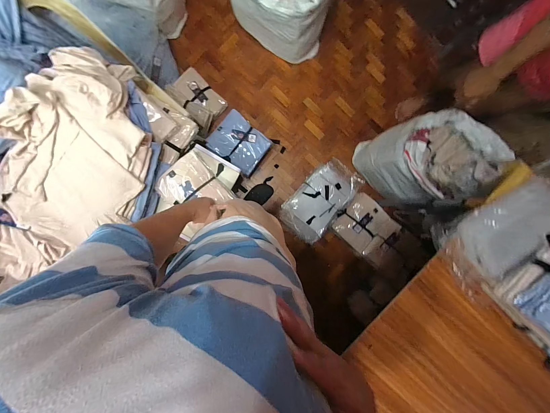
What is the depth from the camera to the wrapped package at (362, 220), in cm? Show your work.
Opposite edges: (355, 195), (397, 235)
True span across the line of sight ≈ 31.2 cm
Apparent span = √((397 - 355)² + (235 - 195)²) = 58 px
Focal length ≈ 240 px
Distance from the camera = focal length × true span / apparent span = 240 × 31.2 / 58 = 129.1 cm
